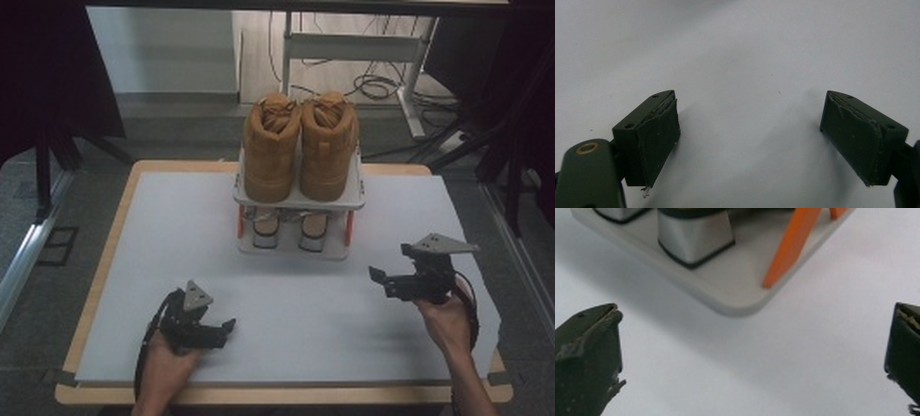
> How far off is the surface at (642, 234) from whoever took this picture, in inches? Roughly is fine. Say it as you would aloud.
eleven inches
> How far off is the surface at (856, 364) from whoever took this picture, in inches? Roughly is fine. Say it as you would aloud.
eight inches
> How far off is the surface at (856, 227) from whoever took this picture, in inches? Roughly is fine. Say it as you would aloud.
eleven inches
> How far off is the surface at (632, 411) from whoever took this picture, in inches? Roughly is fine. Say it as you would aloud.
seven inches
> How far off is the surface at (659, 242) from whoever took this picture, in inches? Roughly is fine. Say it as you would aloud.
ten inches
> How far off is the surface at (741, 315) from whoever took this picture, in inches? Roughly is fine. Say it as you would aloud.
nine inches
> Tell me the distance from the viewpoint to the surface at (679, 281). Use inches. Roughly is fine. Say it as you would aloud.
ten inches
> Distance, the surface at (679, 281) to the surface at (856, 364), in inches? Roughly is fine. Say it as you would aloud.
six inches
